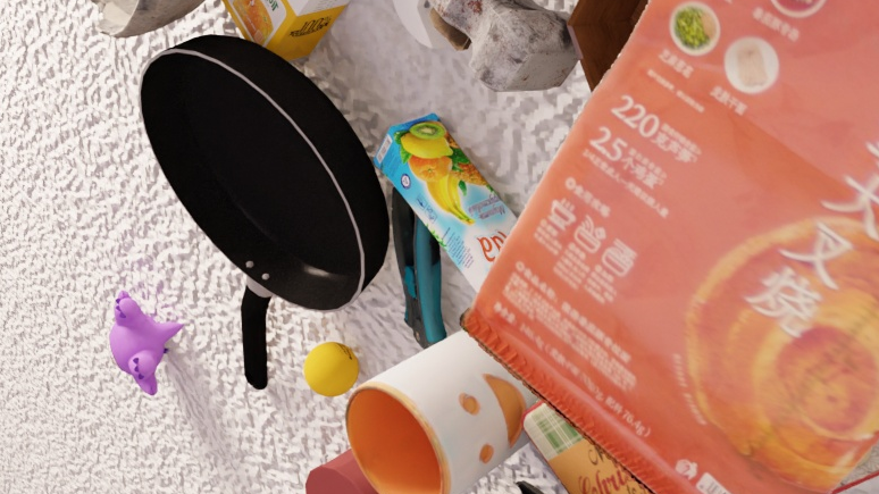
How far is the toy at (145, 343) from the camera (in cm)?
95.9
